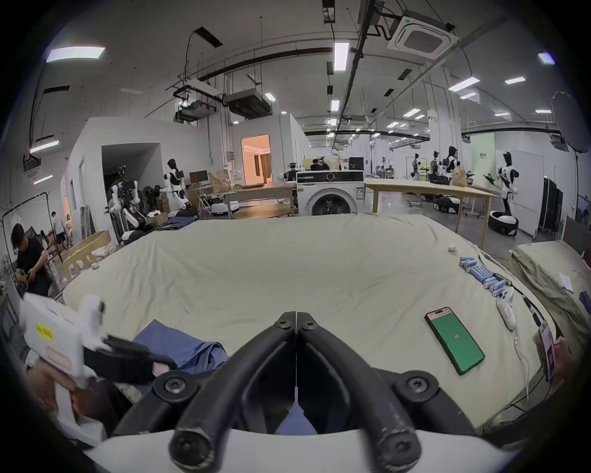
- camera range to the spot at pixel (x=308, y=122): 283.2 inches
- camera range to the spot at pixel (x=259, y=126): 218.7 inches
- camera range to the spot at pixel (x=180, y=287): 17.5 inches
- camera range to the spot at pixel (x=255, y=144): 237.4 inches
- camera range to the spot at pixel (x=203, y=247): 28.4 inches
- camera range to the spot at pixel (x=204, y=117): 189.5 inches
